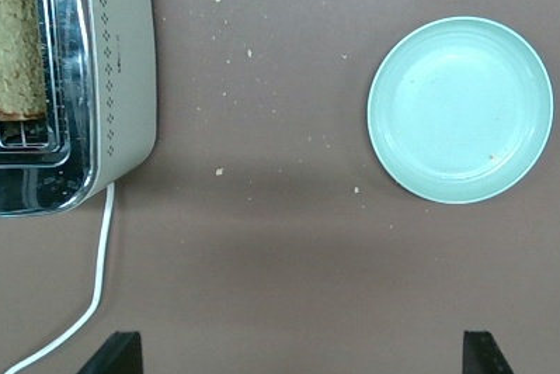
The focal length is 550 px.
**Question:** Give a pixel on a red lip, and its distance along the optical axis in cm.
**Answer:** This photo doesn't show any red lip.

**Question:** Point to the toaster, then give the depth in cm.
**Answer:** [110, 47], 43.3 centimetres

